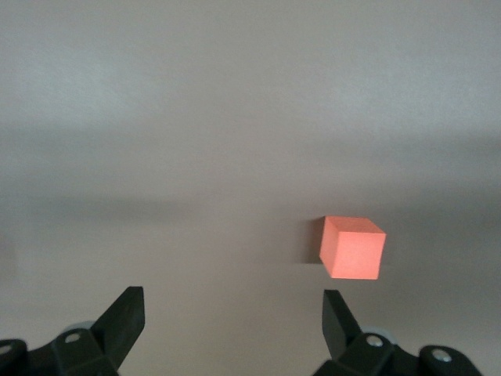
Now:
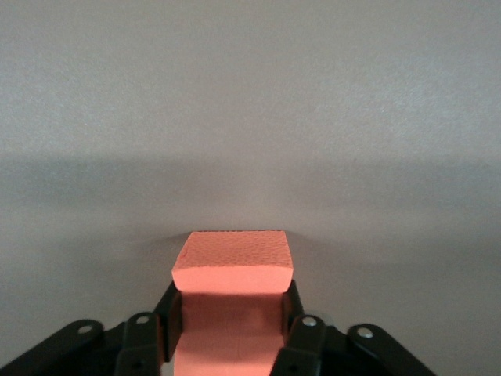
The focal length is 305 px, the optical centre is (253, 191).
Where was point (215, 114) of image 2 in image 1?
[339, 162]
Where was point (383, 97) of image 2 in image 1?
[415, 155]
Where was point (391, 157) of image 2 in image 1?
[416, 182]
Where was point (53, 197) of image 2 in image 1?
[259, 197]
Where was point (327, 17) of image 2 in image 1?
[394, 120]
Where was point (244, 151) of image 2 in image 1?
[351, 178]
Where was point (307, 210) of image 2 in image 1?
[376, 205]
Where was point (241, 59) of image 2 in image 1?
[354, 137]
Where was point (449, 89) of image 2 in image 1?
[444, 152]
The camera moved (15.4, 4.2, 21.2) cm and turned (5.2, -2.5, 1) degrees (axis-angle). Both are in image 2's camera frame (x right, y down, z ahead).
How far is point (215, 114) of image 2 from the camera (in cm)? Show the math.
Same point in image 1: (339, 162)
Lens distortion: small
With the camera's turn undone = (339, 162) rotated by (-5.2, 2.5, -1) degrees = (353, 188)
Parallax in x = 353 - 215 = 138 px
Pixels from centre = 353 - 253 = 100 px
Depth = (focal length * move right - pixels from centre * move ahead) / parallax = (305 * 15.4 - 100 * 21.2) / 138 = (4697 - 2120) / 138 = 2577 / 138 = 18.7 cm
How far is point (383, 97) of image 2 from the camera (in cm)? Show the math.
Same point in image 1: (415, 155)
Lens distortion: small
With the camera's turn undone = (415, 155) rotated by (-5.2, 2.5, -1) degrees = (431, 179)
Parallax in y = 179 - 97 = 82 px
Pixels from centre = 179 - 191 = -12 px
Depth = (focal length * move down - pixels from centre * move ahead) / parallax = (305 * 4.2 - (-12) * 21.2) / 82 = (1281 - (-254.4)) / 82 = 1535.4 / 82 = 18.7 cm
